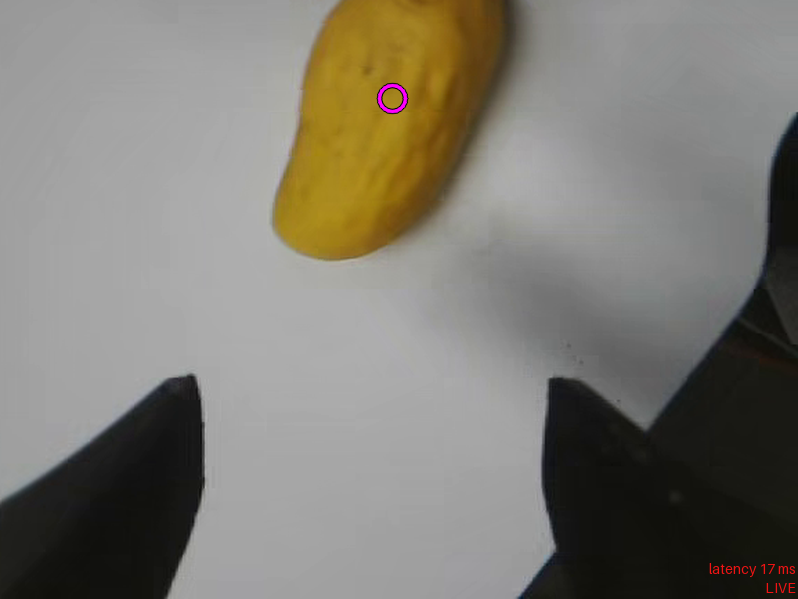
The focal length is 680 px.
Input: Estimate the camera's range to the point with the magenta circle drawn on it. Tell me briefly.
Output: 233 mm or so.
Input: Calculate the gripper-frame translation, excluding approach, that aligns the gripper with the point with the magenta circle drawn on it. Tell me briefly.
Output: About 9 mm to the right and 36 mm up.
